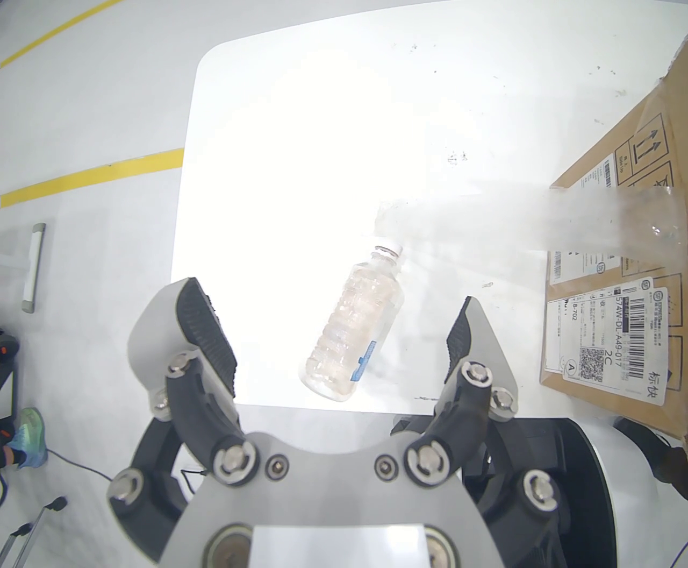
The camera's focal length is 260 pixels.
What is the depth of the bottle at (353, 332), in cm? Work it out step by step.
True size ≈ 17.7 cm
Opposite edges: (323, 395), (397, 245)
Size in pixels = √((397 - 323)² + (395 - 245)²) = 167 px
Depth = focal length × true size / size in pixels = 260 × 17.7 / 167 = 27.6 cm
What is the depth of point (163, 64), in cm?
126.5
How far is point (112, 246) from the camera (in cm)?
115.2
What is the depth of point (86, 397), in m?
1.069
